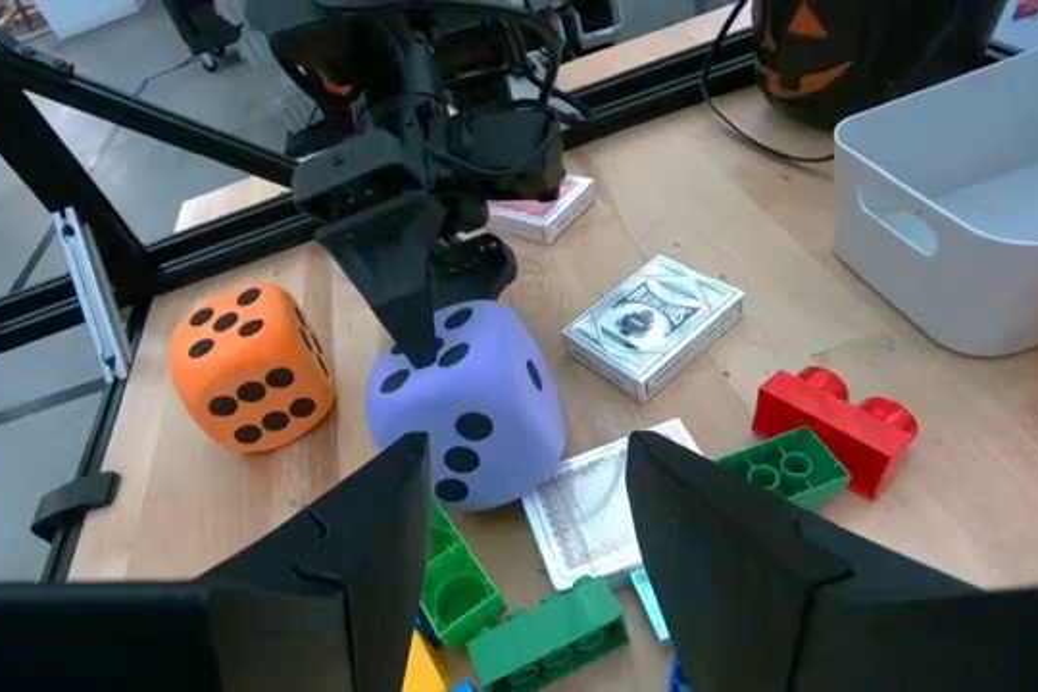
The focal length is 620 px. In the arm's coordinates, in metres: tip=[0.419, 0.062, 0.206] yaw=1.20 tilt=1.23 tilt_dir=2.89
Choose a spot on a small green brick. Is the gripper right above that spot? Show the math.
Small green brick: at (462, 602)
Where the gripper would land: below the image
Error right in the image ≈ -0.068 m
Error up in the image ≈ 0.060 m
Image right, in the arm's axes = (cos(yaw), sin(yaw)) = (cos(1.20), sin(1.20)) = (0.362, 0.932)
Image up, in the arm's axes = (-sin(yaw), cos(yaw)) = (-0.932, 0.362)
Move = error right · image right + error up · image up = -0.068 · (0.362, 0.932) + 0.060 · (-0.932, 0.362) = (-0.081, -0.042) m
New position = tip + move = (0.419, 0.062) + (-0.081, -0.042) = (0.338, 0.020) m
Distance to move = √((-0.081)² + (-0.042)²) = 0.091 m
Lined up (within 0.02 m)? 0.091 ≥ 0.02, so no
